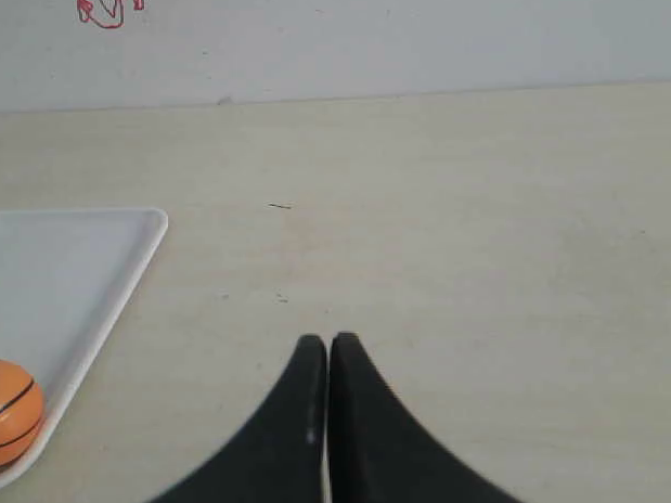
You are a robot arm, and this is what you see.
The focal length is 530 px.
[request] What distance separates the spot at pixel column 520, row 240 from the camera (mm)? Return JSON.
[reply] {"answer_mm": 410}
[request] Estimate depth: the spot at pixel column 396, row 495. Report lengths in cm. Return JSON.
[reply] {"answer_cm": 6.3}
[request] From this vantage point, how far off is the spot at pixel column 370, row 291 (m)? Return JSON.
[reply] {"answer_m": 0.381}
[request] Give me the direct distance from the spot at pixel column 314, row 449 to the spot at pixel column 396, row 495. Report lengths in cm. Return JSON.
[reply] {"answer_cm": 1.5}
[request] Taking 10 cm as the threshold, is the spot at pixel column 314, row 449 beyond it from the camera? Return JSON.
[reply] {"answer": false}
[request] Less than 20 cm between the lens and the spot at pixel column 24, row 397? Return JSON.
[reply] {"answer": false}
